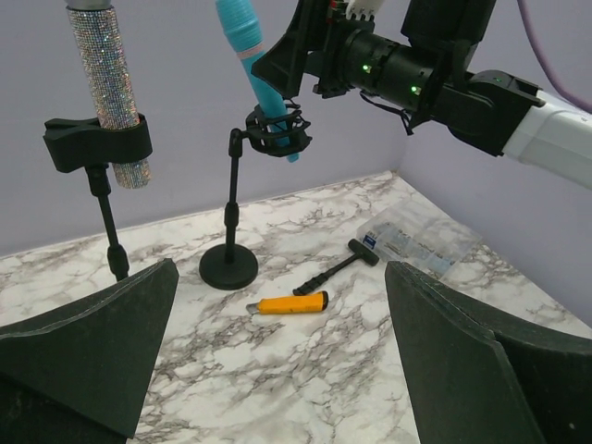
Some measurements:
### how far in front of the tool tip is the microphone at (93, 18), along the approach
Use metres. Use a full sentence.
The gripper's remaining advance to be level with the microphone at (93, 18) is 0.260 metres.

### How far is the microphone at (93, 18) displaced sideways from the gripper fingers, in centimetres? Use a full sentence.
The sideways correction needed to align the end effector with the microphone at (93, 18) is 17.3 centimetres to the left.

